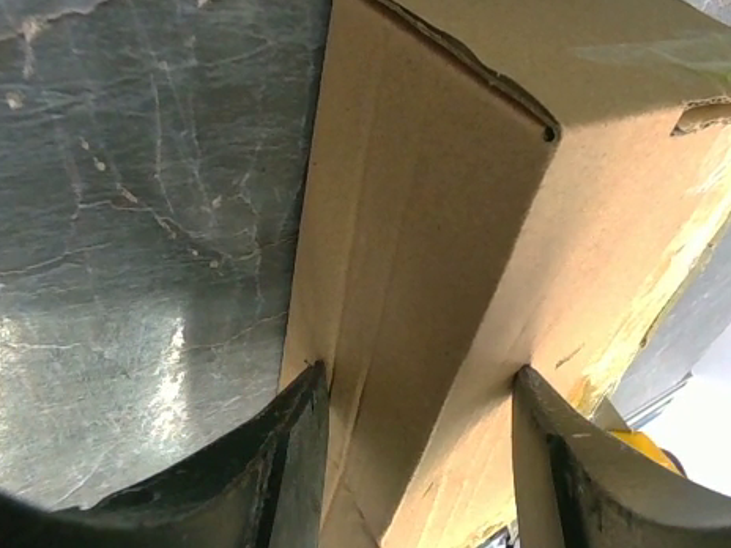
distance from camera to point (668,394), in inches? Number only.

28.4

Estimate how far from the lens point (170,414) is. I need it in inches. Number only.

5.8

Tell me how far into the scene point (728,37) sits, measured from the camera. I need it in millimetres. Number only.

124

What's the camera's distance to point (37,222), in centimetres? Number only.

9.8

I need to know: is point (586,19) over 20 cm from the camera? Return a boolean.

False

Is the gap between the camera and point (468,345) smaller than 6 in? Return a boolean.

True

